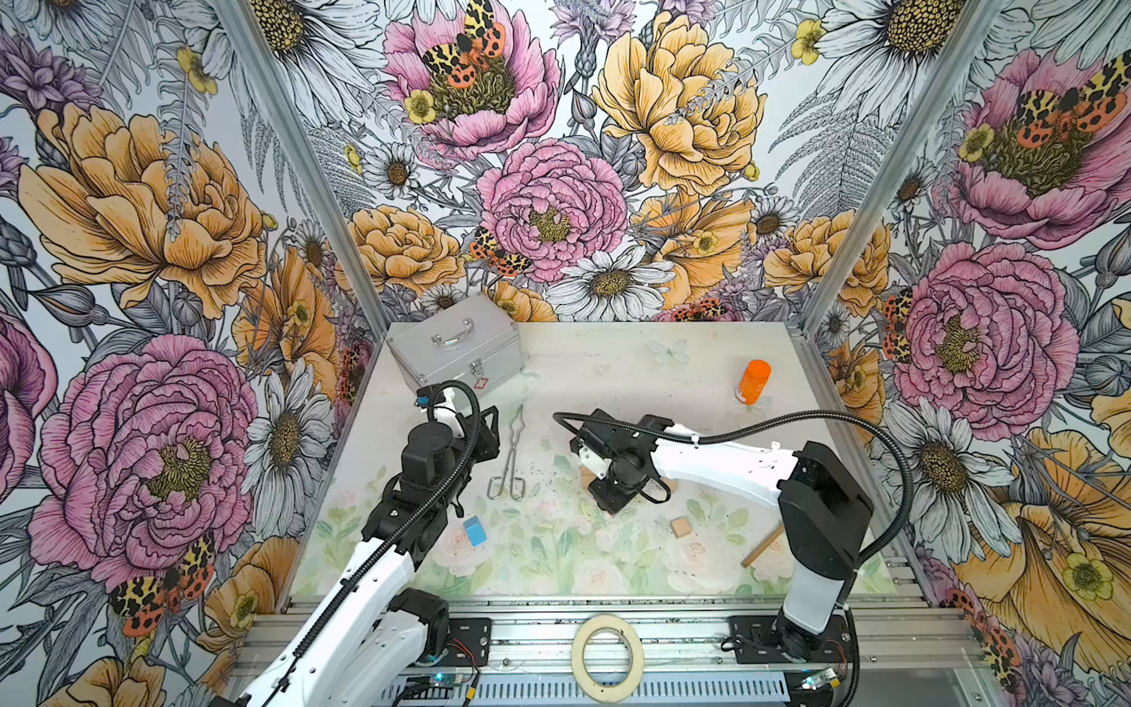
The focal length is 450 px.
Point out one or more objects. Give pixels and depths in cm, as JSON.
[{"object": "masking tape roll", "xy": [614, 621], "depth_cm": 74.8}, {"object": "aluminium frame rail", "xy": [486, 636], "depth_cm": 75.3}, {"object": "orange plastic bottle", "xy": [758, 372], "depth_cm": 101.5}, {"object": "thin wood stick", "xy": [764, 544], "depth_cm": 85.9}, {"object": "metal tongs", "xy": [517, 483], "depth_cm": 93.2}]
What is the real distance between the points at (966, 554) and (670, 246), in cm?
82.9
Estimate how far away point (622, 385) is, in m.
1.104
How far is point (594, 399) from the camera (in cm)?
107.6
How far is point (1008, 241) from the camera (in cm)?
70.7
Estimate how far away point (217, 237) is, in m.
0.692
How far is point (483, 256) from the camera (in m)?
1.093
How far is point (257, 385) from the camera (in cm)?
78.2
